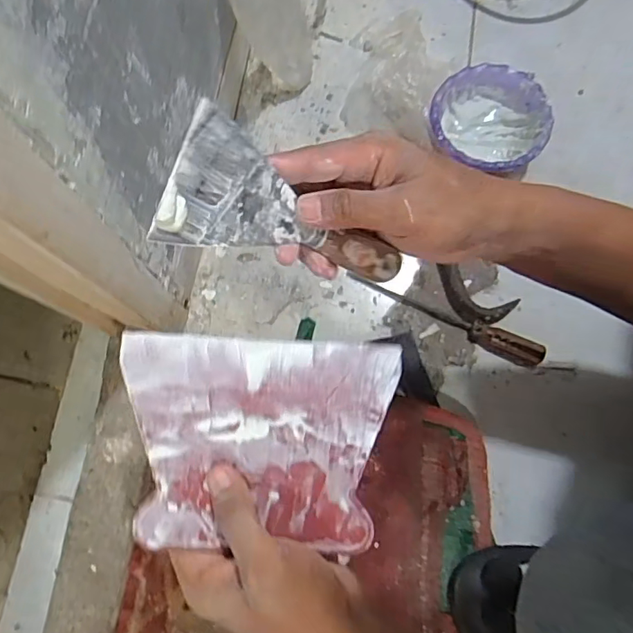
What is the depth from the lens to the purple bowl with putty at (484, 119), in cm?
59.1
